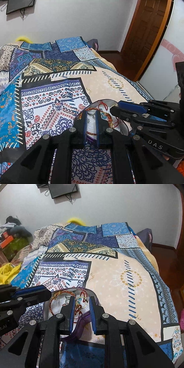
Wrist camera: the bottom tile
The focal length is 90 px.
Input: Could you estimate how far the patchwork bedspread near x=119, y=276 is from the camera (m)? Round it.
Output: about 0.20 meters
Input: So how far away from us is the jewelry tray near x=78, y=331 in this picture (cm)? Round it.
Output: about 10 centimeters
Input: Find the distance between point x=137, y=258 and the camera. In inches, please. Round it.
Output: about 14 inches
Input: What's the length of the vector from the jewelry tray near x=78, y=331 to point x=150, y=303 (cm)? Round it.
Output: about 14 centimeters
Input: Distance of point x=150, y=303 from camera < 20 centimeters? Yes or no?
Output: yes
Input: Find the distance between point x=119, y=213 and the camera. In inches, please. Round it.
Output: about 40 inches
